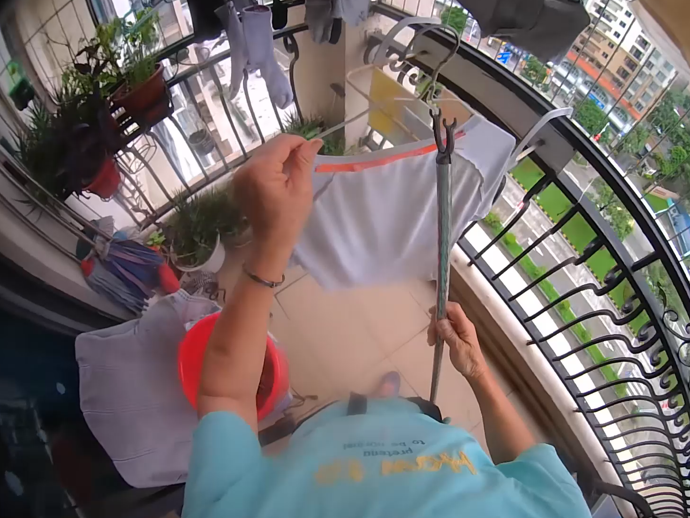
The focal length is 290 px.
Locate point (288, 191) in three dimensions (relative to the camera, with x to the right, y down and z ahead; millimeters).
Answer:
(-53, -62, 262)

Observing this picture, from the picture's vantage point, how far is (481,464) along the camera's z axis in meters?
0.24

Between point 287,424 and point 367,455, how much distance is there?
65.4cm

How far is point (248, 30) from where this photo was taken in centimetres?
51.8

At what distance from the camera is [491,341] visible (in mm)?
1302

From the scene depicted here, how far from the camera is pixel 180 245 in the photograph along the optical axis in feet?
4.62

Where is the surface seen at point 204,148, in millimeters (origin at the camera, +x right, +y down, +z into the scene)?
(-739, -565, 1314)

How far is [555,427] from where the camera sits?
1089 mm

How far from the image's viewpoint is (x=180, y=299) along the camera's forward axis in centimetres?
92.2

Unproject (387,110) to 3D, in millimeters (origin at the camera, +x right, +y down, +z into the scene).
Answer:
(117, -448, 791)

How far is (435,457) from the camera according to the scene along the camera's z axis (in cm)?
23.0

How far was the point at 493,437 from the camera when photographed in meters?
0.38

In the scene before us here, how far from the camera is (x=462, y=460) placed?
0.22 metres

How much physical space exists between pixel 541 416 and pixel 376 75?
5.844ft
